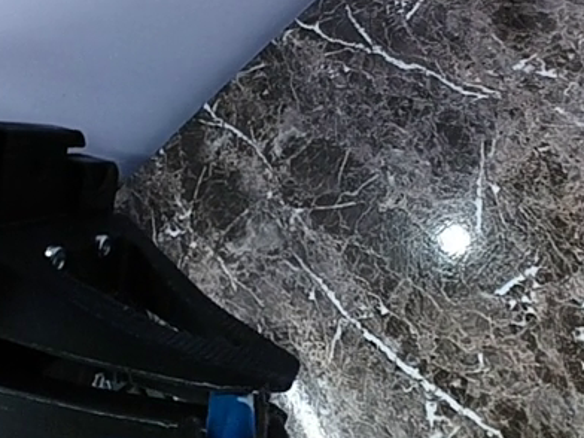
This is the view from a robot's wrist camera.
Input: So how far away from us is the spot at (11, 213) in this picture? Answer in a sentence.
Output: The estimated depth of the spot at (11, 213) from the camera is 12.5 cm.
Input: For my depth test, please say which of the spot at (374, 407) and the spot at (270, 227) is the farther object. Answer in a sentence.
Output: Comparing how far the spot at (374, 407) and the spot at (270, 227) are from the camera, the farther is the spot at (270, 227).
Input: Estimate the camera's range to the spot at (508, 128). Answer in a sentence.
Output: Looking through the camera, the spot at (508, 128) is about 42.6 cm away.
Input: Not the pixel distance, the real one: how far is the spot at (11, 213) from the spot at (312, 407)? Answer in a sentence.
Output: A string stretched from the spot at (11, 213) to the spot at (312, 407) would measure 35.3 cm.
